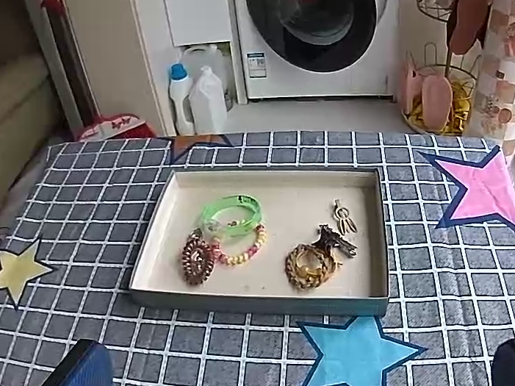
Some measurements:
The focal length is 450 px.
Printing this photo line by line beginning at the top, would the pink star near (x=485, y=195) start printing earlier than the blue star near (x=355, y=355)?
Yes
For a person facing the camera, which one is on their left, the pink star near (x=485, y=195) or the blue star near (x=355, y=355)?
The pink star
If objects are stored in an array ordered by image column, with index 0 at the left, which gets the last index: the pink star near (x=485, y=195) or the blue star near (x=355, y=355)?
The pink star
